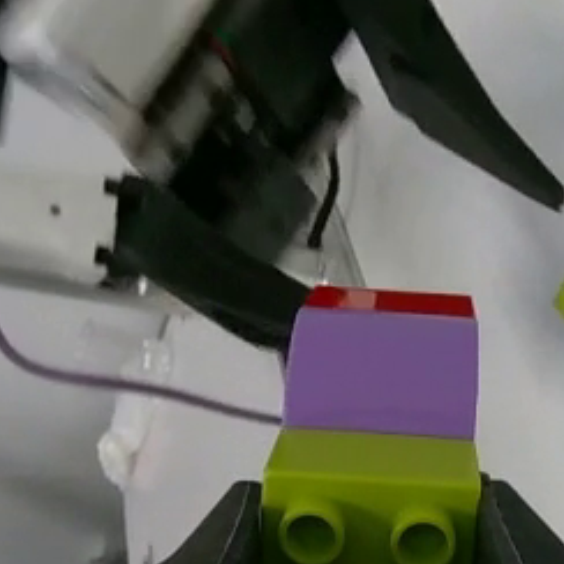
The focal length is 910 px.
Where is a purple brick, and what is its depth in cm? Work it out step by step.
Position in the image: (366, 370)
Edges: (287, 366), (476, 379)
Apparent span = √((476 - 287)² + (379 - 366)²) = 189 px
True span ≈ 3.1 cm
Depth = focal length × true span / apparent span = 910 × 3.1 / 189 = 14.9 cm
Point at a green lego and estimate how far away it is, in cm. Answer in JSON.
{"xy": [366, 511], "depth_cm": 12.8}
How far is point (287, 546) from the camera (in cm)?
12.7
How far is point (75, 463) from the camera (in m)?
1.328
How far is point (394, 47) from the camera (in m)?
0.273
